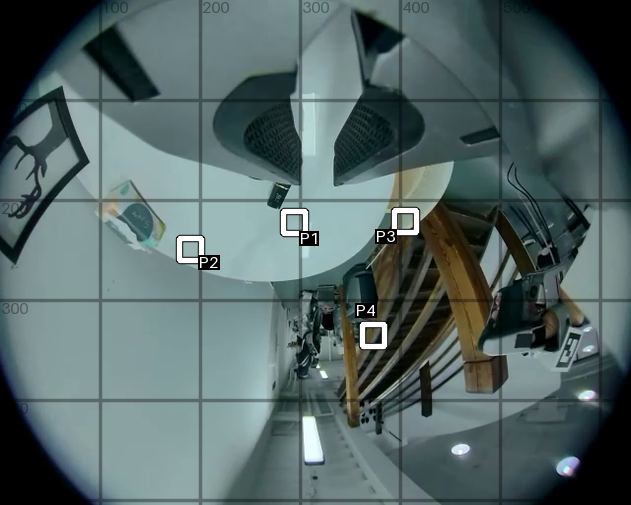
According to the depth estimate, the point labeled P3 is 36.4 cm from the camera.
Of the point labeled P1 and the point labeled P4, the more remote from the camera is the point labeled P4.
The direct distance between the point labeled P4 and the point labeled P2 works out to 186.3 cm.
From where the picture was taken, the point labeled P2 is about 30.5 cm away.
